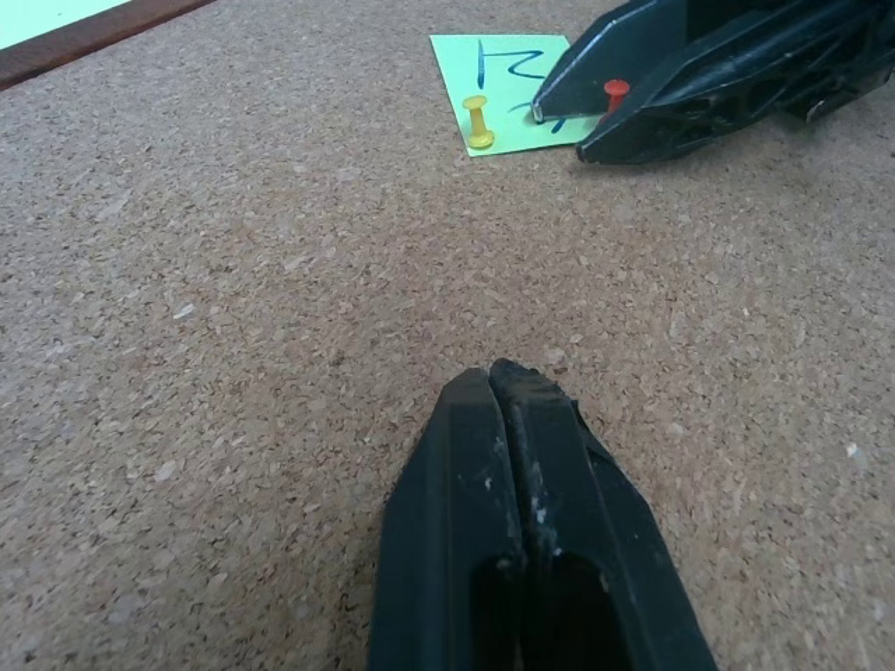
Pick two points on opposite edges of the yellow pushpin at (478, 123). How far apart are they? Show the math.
Physical size ≈ 1.4 cm
Opposite edges: (475, 95), (482, 148)
Size in pixels = √((482 - 475)² + (148 - 95)²) = 53 px
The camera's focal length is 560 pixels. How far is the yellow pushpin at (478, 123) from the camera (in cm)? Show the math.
Distance = focal length · physical size / size in pixels = 560 · 1.4 / 53 = 14.8 cm
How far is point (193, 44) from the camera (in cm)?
18.5
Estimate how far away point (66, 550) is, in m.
0.084
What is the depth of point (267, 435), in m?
0.098
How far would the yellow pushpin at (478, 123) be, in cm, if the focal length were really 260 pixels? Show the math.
Distance = focal length · physical size / size in pixels = 260 · 1.4 / 53 = 6.9 cm
